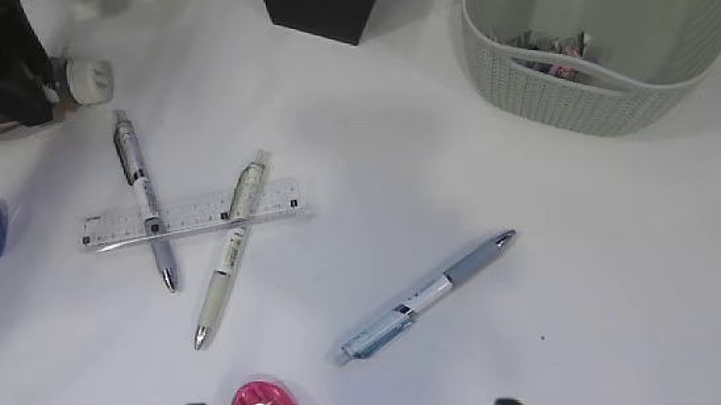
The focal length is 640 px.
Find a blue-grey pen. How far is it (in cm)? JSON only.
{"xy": [399, 318], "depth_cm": 42.0}
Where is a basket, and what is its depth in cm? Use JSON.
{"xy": [657, 42], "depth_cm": 45.1}
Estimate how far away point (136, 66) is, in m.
0.50
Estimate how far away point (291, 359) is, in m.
0.43
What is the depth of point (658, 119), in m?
0.41
